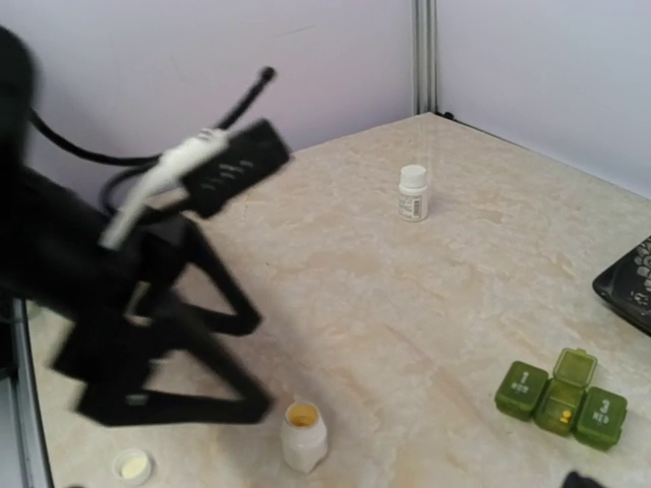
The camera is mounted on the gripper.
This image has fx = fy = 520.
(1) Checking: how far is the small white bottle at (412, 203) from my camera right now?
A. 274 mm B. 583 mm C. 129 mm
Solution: B
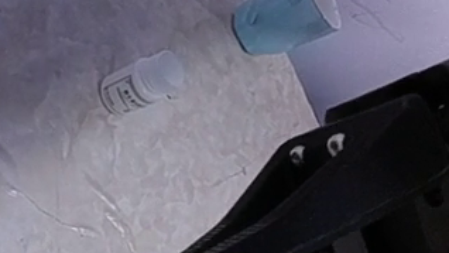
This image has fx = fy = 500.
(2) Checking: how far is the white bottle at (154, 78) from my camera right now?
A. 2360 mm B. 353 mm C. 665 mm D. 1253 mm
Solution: B
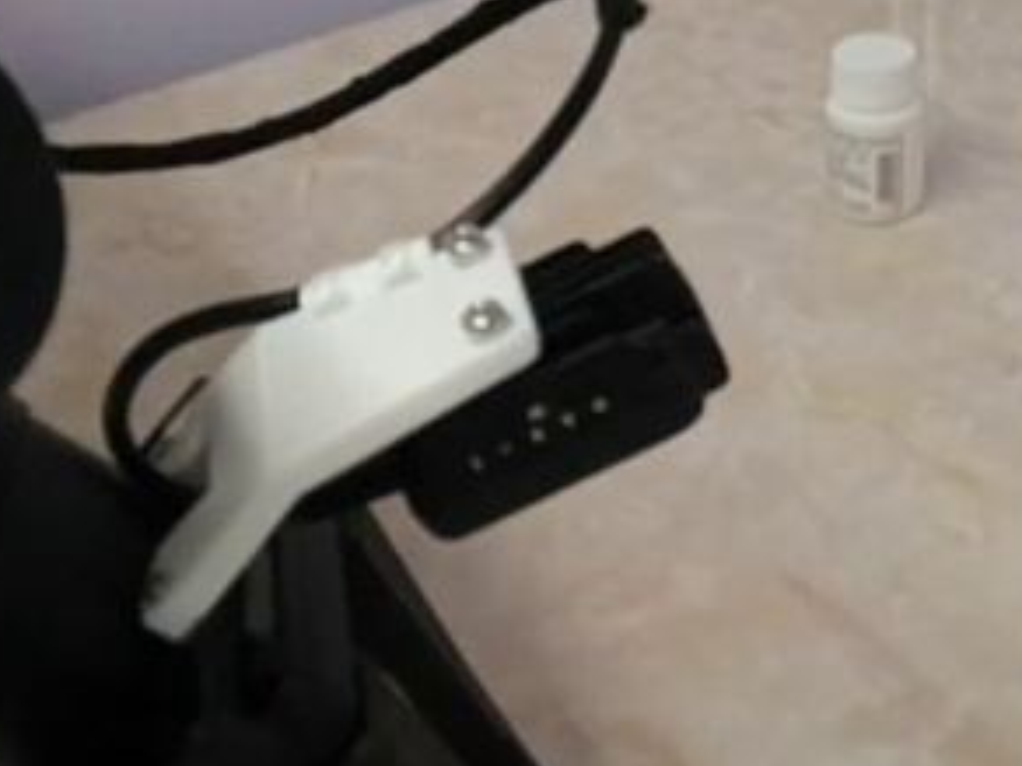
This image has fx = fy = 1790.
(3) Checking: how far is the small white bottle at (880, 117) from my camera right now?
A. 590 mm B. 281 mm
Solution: A
